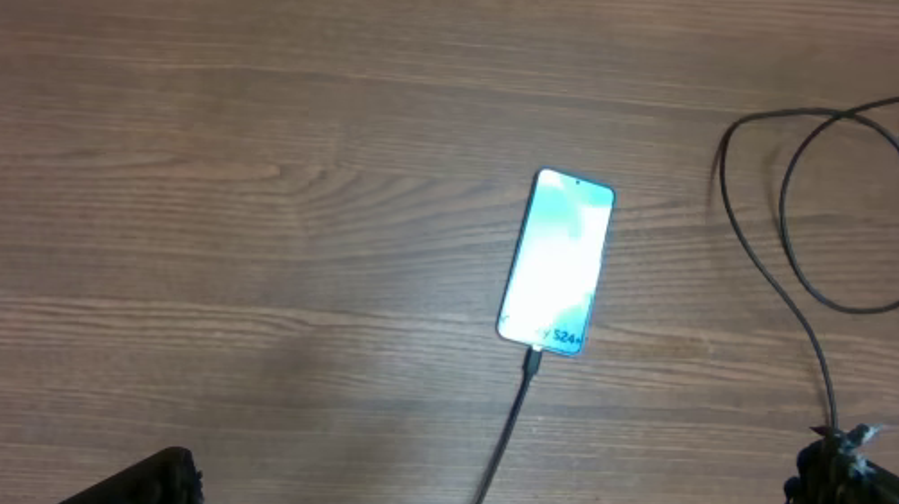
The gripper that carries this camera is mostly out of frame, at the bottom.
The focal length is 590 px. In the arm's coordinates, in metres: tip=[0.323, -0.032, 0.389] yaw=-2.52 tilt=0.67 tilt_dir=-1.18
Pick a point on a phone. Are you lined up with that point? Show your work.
Phone: pixel (546, 307)
Spot straight below the gripper: (392, 404)
Gap right in the picture: about 0.128 m
Gap up in the picture: about 0.084 m
Picture right, in the arm's axes = (cos(yaw), sin(yaw)) = (cos(-2.52), sin(-2.52)) = (-0.813, -0.582)
Picture up, in the arm's axes = (-sin(yaw), cos(yaw)) = (0.582, -0.813)
Move = gap right * picture right + gap up * picture up = 0.128 * (-0.813, -0.582) + 0.084 * (0.582, -0.813) = (-0.055, -0.143) m
New position = tip + move = (0.323, -0.032) + (-0.055, -0.143) = (0.268, -0.175) m
Distance to move = sqrt((-0.055)^2 + (-0.143)^2) = 0.153 m
Lined up (within 0.02 m)? 0.153 >= 0.02, so no
